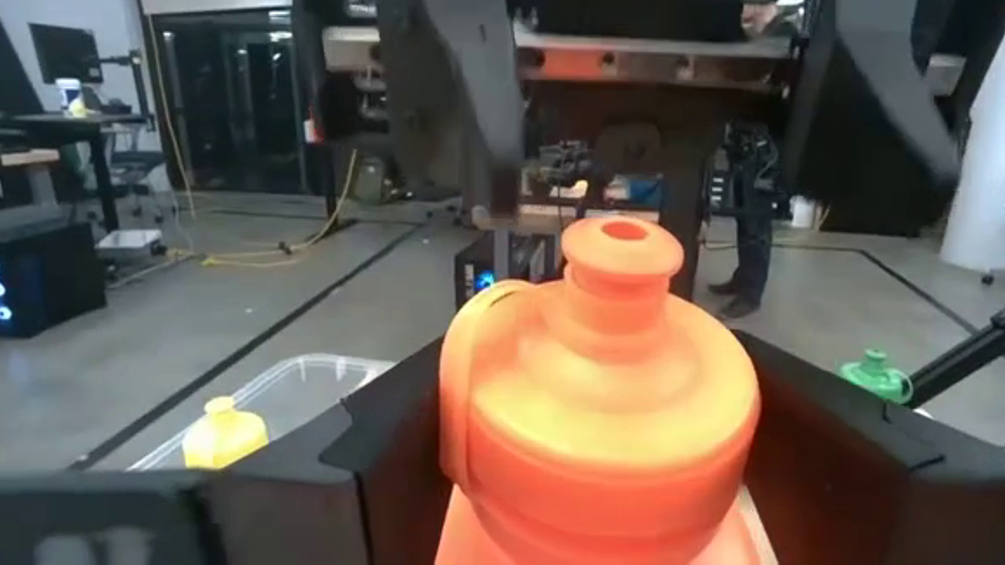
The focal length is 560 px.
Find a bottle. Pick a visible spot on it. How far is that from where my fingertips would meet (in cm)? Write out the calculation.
Where the fingertips would meet: pixel (601, 356), depth ≈ 11.0 cm
Bottle: pixel (598, 396), depth ≈ 7.7 cm
Ahead = object depth - fingertip depth = 7.7 - 11.0 = -3.3 cm
Right of the fingertips ≈ -0.3 cm
Down from the fingertips ≈ 0.0 cm
Straight-line distance = √(ahead² + right² + down²) = √((-3.3)² + (-0.3)² + 0.0²) = 3.3 cm
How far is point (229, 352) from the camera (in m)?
2.63
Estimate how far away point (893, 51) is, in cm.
11.3
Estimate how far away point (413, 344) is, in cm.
280.2
